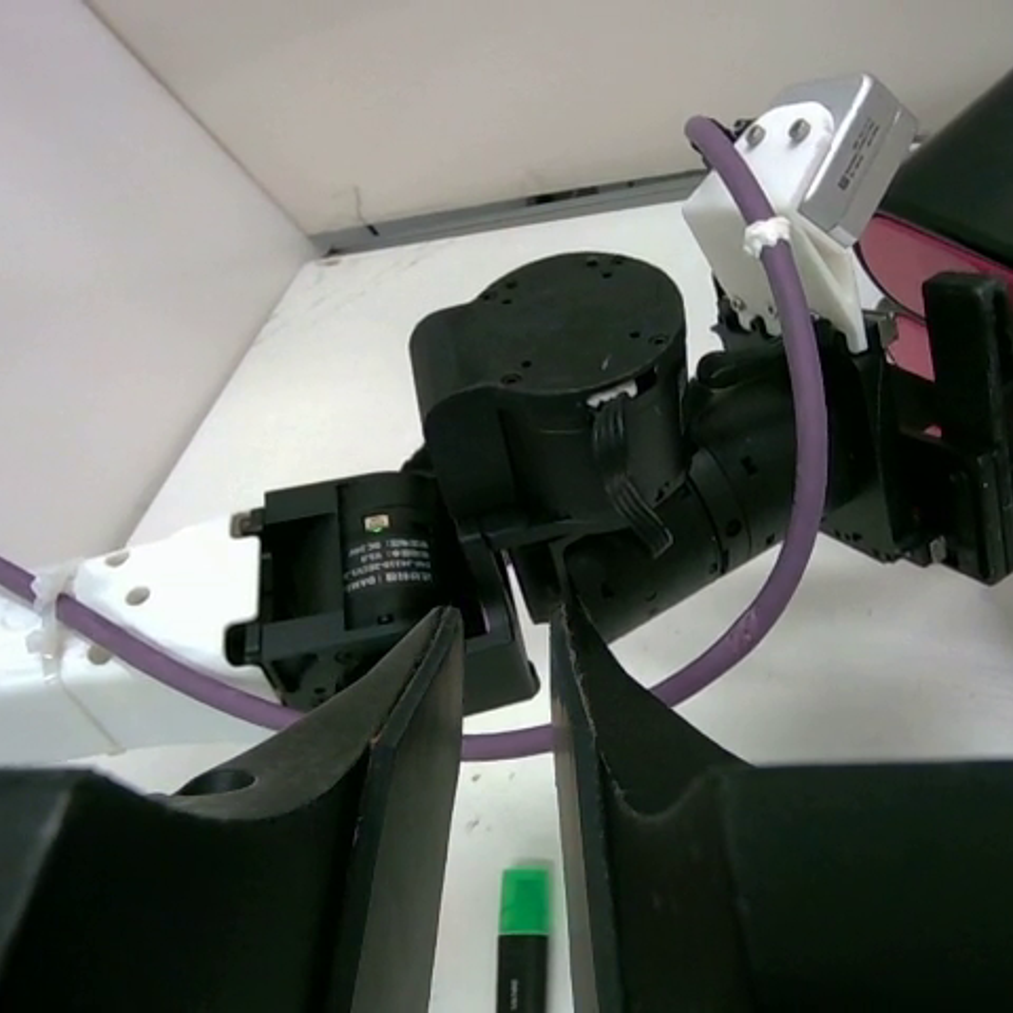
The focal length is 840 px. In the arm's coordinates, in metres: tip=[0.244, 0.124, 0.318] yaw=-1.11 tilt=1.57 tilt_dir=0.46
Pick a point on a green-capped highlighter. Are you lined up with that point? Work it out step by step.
Green-capped highlighter: at (524, 895)
Going straight down, the gripper lands at: (869, 953)
Offset right in the picture ≈ -0.159 m
Offset up in the picture ≈ 0.043 m
Picture right, in the arm's axes = (cos(yaw), sin(yaw)) = (cos(-1.11), sin(-1.11)) = (0.445, -0.896)
Picture up, in the arm's axes = (-sin(yaw), cos(yaw)) = (0.896, 0.445)
Move = offset right × picture right + offset up × picture up = -0.159 × (0.445, -0.896) + 0.043 × (0.896, 0.445) = (-0.032, 0.162) m
New position = tip + move = (0.244, 0.124) + (-0.032, 0.162) = (0.212, 0.286) m
Distance to move = √((-0.032)² + 0.162²) = 0.165 m
Lined up (within 0.02 m)? 0.165 ≥ 0.02, so no
